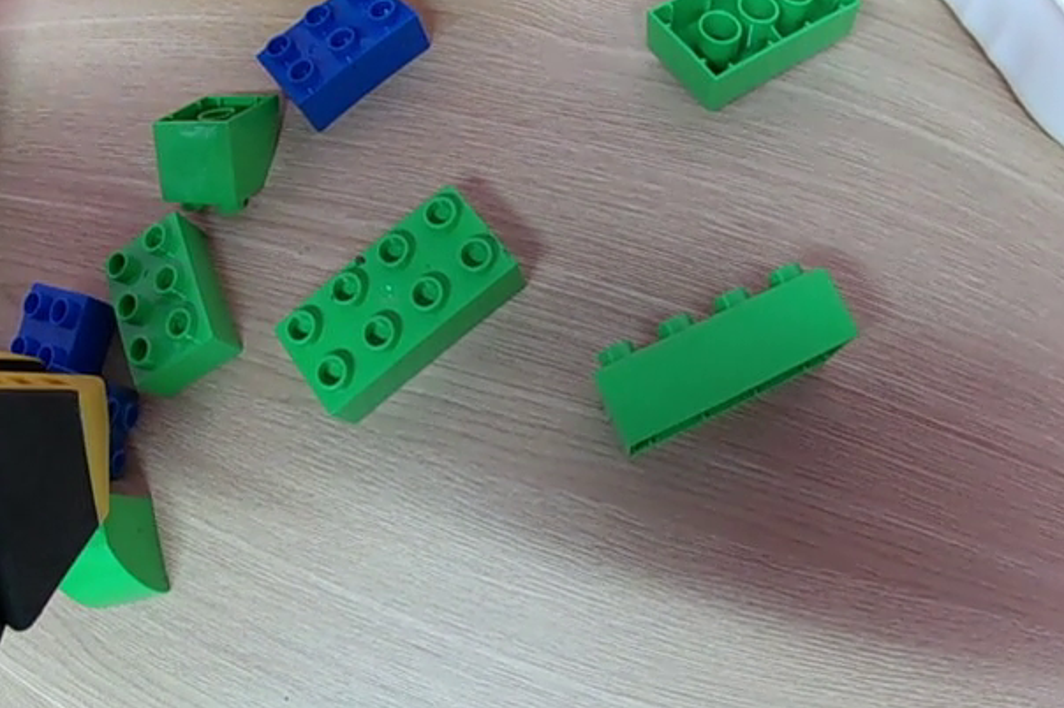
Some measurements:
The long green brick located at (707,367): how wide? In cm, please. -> Maybe 2.1 centimetres.
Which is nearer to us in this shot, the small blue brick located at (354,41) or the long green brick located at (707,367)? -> The nearer one is the long green brick.
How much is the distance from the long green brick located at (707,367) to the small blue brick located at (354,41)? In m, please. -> I get 0.145 metres.
